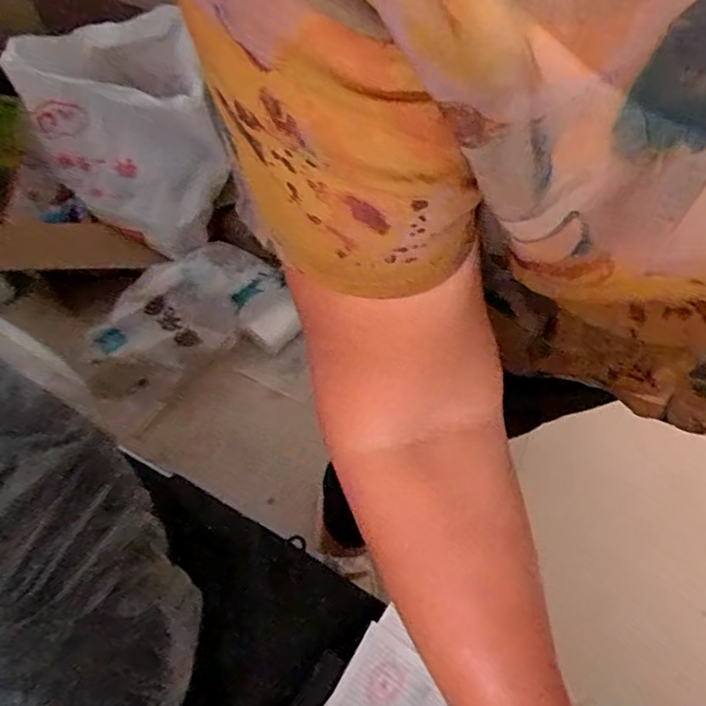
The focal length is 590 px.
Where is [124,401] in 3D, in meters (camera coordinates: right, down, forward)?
(-0.430, 0.092, 1.112)

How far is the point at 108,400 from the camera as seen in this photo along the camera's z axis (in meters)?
1.098

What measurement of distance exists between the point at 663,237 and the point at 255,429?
1.061 meters

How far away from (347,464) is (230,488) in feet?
2.966

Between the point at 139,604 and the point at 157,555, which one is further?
the point at 157,555

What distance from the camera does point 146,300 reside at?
3.606 feet

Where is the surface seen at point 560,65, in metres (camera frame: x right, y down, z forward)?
(0.052, -0.073, 0.150)

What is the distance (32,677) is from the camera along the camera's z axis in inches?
12.28

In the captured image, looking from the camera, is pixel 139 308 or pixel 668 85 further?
pixel 139 308

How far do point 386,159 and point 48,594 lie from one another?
0.994ft

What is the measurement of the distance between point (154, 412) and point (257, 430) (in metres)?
0.201

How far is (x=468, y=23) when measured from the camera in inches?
5.45

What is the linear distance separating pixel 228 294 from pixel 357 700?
77.4 centimetres

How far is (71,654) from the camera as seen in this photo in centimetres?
32.6

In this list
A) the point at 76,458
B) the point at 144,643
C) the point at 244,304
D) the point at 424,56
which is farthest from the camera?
the point at 244,304

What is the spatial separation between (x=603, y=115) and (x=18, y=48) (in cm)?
100.8

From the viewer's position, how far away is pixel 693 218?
186 millimetres

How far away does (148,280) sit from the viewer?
3.647 ft

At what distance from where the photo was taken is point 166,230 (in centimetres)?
108.4

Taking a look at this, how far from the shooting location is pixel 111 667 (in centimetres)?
34.6

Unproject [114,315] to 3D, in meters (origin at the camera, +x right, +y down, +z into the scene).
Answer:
(-0.438, -0.070, 1.086)

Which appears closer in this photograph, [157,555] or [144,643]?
[144,643]

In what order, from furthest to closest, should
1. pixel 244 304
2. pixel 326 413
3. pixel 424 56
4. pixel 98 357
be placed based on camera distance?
pixel 244 304 > pixel 98 357 > pixel 326 413 > pixel 424 56
